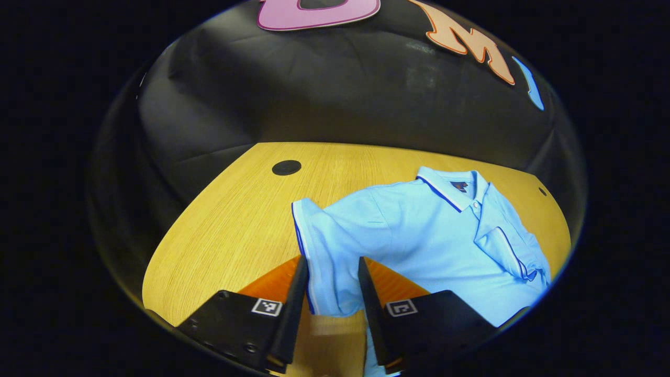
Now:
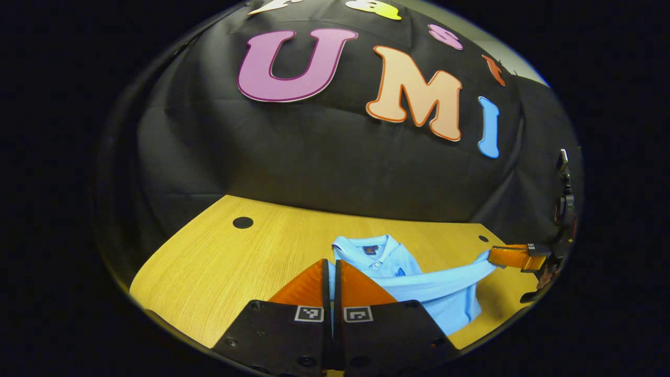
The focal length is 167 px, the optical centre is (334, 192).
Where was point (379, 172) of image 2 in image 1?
[452, 102]
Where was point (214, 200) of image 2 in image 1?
[244, 151]
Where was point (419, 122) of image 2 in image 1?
[479, 59]
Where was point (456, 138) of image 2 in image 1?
[512, 82]
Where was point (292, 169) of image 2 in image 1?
[348, 96]
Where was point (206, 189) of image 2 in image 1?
[231, 142]
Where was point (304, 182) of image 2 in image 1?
[366, 111]
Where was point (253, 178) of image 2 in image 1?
[294, 114]
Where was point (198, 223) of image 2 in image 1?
[223, 180]
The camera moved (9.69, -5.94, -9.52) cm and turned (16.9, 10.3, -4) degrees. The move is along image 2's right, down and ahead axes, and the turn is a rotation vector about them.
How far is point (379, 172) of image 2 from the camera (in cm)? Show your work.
Same point in image 1: (452, 102)
Lens distortion: too large to triangulate
Depth by eye ≈ 43.6 cm
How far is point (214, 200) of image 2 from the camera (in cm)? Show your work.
Same point in image 1: (244, 151)
Lens distortion: too large to triangulate
Depth by eye ≈ 45.6 cm
